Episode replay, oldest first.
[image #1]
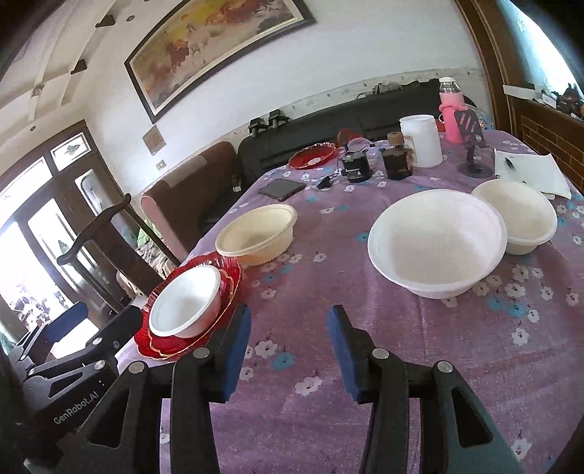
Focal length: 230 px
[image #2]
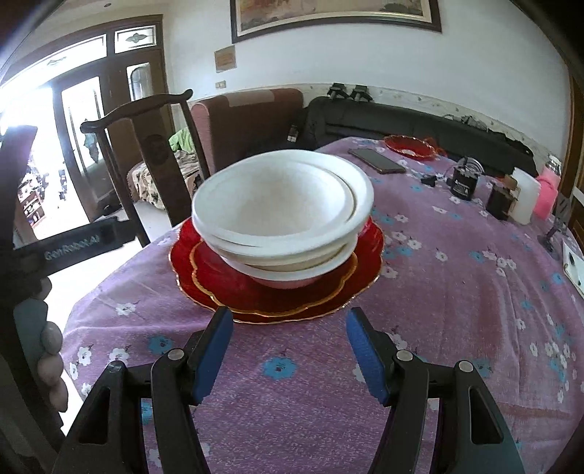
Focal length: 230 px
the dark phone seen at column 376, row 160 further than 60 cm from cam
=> Nope
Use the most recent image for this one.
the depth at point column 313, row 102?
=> Approx. 143.3 cm
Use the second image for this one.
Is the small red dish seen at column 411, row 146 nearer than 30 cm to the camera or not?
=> Nope
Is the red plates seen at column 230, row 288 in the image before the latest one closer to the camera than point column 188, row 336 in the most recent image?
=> Nope
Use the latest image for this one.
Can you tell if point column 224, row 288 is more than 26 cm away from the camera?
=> Nope
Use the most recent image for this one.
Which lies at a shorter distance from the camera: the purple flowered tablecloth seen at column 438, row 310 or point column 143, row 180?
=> The purple flowered tablecloth seen at column 438, row 310
